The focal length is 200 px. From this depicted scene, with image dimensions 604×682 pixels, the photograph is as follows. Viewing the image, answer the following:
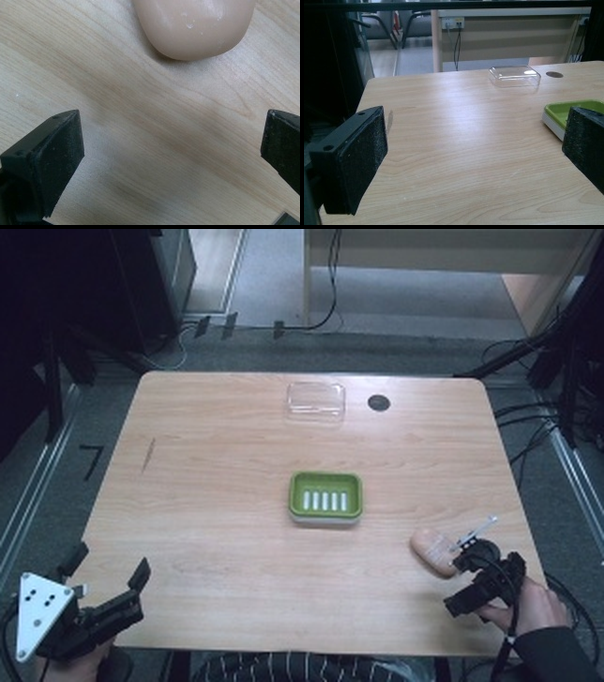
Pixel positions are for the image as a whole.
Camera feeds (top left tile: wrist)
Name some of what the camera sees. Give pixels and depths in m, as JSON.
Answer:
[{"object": "soap bar", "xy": [195, 25], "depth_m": 0.084}]

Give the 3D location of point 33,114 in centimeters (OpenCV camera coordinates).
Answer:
(-6.3, 0.1, 11.4)

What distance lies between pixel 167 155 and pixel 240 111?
50 millimetres

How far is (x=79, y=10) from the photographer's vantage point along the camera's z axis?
0.342 feet

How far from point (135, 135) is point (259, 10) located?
9.6cm

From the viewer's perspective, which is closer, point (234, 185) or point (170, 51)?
point (170, 51)

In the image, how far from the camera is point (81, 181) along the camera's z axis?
0.122m

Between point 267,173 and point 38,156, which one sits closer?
point 38,156

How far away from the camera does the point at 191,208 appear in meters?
0.126

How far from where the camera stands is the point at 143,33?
0.107m

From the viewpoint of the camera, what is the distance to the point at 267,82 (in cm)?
11.3

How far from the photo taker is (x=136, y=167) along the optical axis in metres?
0.120

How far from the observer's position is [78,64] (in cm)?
10.9

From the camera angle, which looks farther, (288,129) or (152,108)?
(152,108)

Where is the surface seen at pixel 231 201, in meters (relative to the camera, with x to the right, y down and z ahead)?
(0.052, 0.056, 0.125)

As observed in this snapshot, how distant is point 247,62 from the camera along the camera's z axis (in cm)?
11.1

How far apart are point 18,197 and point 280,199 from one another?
0.141 m

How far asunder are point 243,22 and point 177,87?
4.4cm
